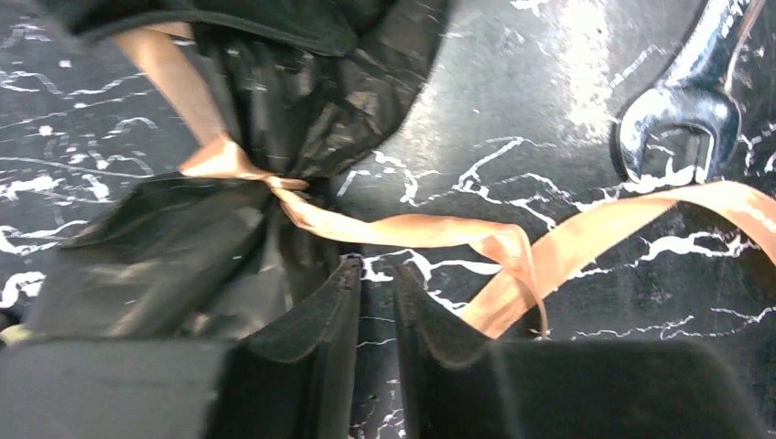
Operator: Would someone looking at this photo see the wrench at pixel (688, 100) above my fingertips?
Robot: Yes.
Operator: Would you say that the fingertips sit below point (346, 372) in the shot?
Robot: No.
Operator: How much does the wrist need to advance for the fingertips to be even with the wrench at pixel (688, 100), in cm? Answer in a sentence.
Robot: To be level with the wrench at pixel (688, 100), the gripper must still advance 7.0 centimeters.
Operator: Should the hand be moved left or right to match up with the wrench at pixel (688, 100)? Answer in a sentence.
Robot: For alignment with the wrench at pixel (688, 100), the direction of travel is right.
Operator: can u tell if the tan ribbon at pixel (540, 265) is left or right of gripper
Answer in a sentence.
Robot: The tan ribbon at pixel (540, 265) lies to the gripper's right.
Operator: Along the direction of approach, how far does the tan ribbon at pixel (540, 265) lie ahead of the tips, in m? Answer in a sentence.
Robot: The forward distance from the fingertips along the gripper's pointing direction to the tan ribbon at pixel (540, 265) is 0.033 meters.
